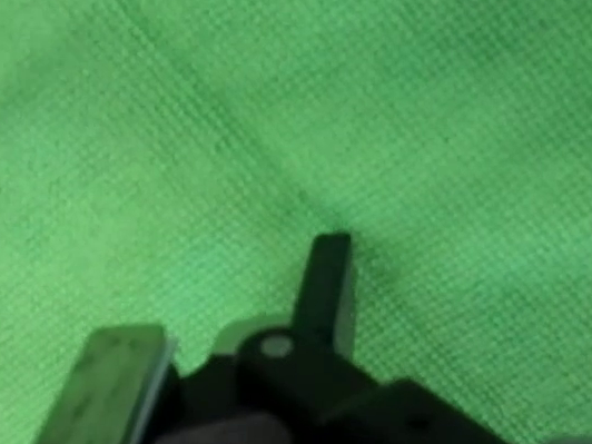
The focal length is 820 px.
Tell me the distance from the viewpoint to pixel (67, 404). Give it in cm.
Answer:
10.8 cm, roughly.
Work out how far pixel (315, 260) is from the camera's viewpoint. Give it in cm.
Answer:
14.4 cm or so.
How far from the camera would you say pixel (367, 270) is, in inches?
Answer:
Its depth is about 6.3 in.
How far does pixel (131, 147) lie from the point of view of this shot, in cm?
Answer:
Depth: 16.3 cm.
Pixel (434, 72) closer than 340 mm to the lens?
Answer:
Yes
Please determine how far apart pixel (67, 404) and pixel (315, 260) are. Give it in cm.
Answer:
I get 5.0 cm.
